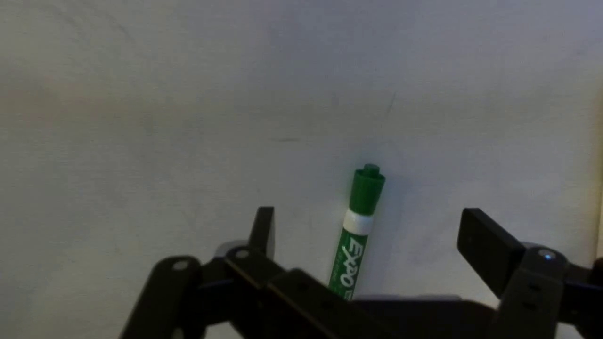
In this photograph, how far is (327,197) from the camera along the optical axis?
0.21 metres

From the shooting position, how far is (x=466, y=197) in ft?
0.74

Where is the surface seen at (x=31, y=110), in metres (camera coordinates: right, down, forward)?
(-0.140, -0.032, 0.179)

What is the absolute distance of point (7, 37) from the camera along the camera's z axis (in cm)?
16.7

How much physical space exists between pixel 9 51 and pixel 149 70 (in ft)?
0.21

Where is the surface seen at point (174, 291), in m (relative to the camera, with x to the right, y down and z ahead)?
(-0.035, 0.033, 0.095)

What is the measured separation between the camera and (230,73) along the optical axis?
0.18 metres

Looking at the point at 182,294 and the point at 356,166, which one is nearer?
the point at 182,294

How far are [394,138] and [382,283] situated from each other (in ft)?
0.34

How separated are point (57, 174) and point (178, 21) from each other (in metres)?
0.11

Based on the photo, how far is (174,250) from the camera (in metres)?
0.21

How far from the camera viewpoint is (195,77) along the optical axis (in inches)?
7.20

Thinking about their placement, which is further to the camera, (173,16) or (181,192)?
(181,192)

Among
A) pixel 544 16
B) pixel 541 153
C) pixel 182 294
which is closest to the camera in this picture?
pixel 182 294

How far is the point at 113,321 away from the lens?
0.745 feet

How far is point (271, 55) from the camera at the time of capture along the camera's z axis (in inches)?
7.23

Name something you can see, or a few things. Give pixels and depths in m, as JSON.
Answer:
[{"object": "green Expo marker", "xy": [354, 240], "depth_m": 0.206}]

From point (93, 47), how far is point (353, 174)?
0.15 m
